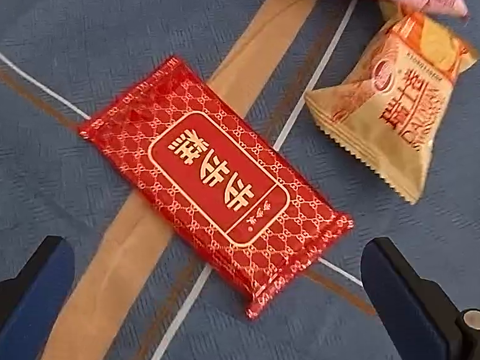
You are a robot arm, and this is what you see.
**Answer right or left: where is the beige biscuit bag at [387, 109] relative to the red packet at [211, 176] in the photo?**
right

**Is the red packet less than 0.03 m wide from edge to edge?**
Nope.

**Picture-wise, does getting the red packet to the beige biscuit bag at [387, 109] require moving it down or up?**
up

